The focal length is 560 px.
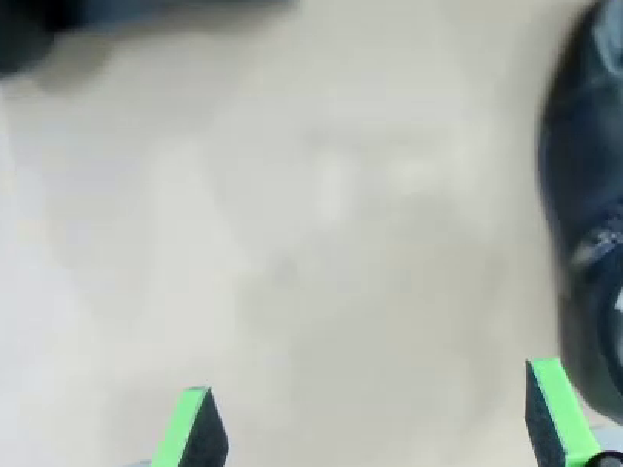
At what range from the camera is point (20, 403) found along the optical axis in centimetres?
37.4

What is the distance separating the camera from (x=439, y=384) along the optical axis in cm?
35.2

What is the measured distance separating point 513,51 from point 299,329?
0.743 ft

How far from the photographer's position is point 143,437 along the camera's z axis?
369mm

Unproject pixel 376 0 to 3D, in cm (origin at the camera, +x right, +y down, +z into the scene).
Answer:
(3.9, -14.8, 33.2)

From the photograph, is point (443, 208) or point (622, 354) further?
point (443, 208)

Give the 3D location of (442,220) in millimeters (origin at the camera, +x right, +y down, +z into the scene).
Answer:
(82, -8, 342)

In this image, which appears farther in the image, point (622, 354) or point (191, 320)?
point (191, 320)

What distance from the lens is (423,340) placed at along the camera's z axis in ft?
1.148

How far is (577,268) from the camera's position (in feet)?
0.952

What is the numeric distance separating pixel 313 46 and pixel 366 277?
0.490 ft

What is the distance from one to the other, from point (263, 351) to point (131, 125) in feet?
0.559

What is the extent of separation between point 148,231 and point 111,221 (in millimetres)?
27

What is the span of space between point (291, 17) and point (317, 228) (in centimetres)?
13.5

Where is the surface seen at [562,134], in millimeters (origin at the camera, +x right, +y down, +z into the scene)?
(149, -60, 307)

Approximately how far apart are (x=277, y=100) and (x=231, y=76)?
0.034 meters

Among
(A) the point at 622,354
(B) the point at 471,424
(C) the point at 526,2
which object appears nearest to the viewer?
(A) the point at 622,354

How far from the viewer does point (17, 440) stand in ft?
1.238

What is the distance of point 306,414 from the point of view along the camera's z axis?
36.0 cm

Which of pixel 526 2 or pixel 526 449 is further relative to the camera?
pixel 526 449

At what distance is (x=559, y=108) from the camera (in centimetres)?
31.0

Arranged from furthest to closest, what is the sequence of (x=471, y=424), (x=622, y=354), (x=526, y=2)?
(x=471, y=424) > (x=526, y=2) > (x=622, y=354)

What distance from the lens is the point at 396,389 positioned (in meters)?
0.354
